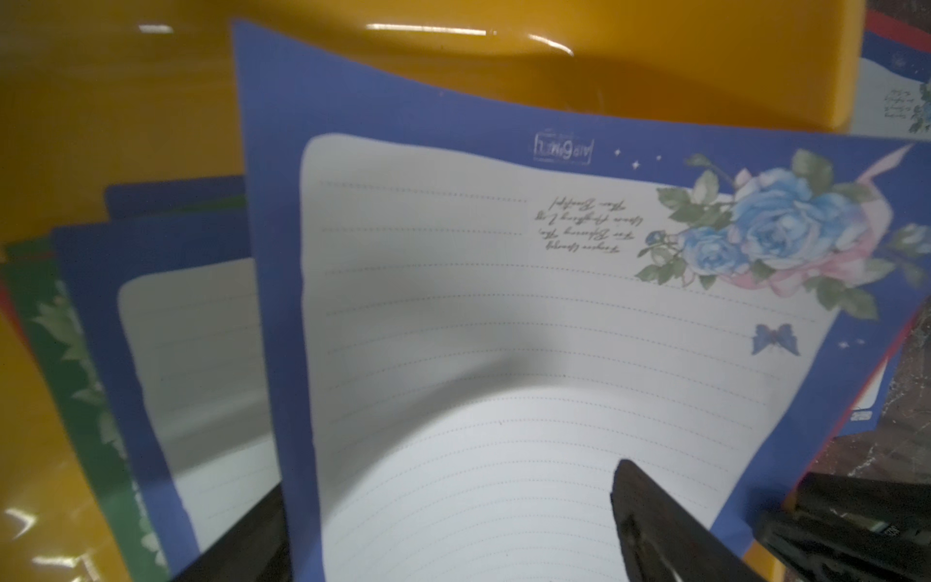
Would you say the stationery paper near 580,350 is less than 3.1 cm from the gripper's fingertips? (Y/N)
N

